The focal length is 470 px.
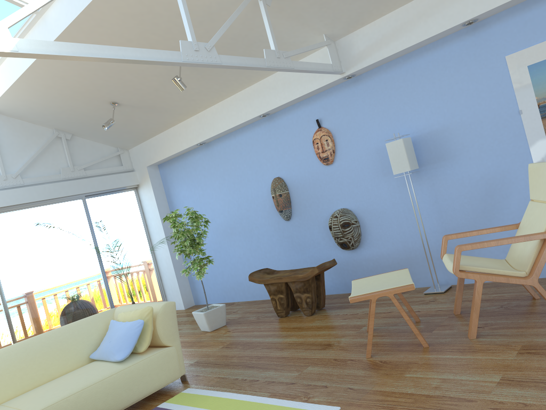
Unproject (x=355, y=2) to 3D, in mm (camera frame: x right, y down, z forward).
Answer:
(715, -1739, 4075)

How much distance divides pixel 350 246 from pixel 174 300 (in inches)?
130

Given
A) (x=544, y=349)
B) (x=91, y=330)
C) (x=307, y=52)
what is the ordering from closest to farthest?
(x=544, y=349) → (x=91, y=330) → (x=307, y=52)

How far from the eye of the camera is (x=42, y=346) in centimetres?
363

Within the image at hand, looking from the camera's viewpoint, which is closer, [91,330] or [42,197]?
[91,330]

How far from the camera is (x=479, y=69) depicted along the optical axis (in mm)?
3989

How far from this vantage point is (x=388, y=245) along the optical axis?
4.85 meters

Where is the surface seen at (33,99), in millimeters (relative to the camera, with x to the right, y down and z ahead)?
(-2878, -1274, 5692)

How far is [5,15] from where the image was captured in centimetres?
469

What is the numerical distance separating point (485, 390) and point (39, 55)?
2839mm

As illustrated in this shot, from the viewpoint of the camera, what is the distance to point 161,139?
6687 mm

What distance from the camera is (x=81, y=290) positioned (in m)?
6.36

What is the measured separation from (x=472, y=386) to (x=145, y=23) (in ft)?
12.8

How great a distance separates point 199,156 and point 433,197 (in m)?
3.33

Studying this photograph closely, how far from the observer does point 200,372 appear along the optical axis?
3.88 m

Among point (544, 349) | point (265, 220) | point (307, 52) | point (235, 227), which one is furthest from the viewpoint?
point (235, 227)

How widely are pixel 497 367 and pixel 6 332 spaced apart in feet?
17.7

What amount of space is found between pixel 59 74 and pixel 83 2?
1286 millimetres

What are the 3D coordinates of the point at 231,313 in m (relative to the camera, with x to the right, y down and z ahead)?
(-0.52, 1.35, 5.87)

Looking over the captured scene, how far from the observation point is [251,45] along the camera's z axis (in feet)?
15.3

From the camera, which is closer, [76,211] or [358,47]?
[358,47]

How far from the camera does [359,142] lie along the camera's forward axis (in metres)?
4.86

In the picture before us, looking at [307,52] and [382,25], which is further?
[307,52]
